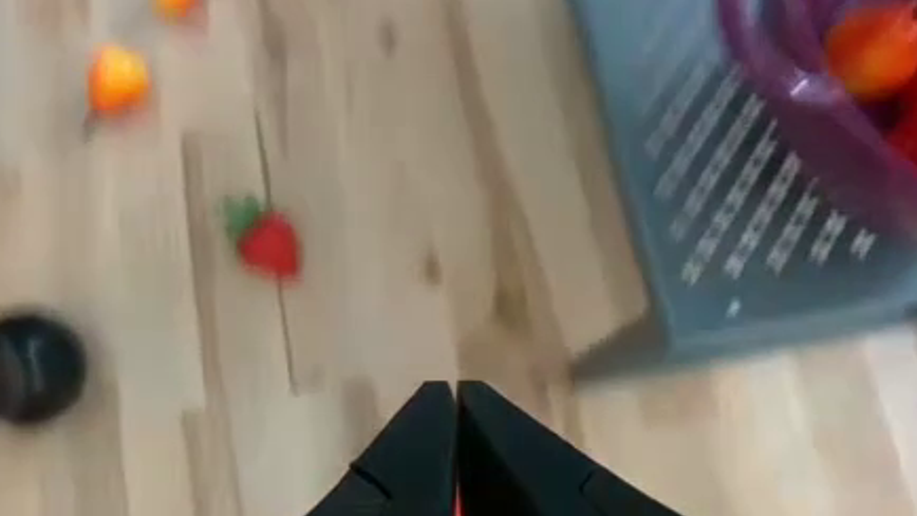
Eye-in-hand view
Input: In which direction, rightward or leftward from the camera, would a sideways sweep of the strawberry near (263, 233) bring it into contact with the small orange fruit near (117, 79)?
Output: leftward
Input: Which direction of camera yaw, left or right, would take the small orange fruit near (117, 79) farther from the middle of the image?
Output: right
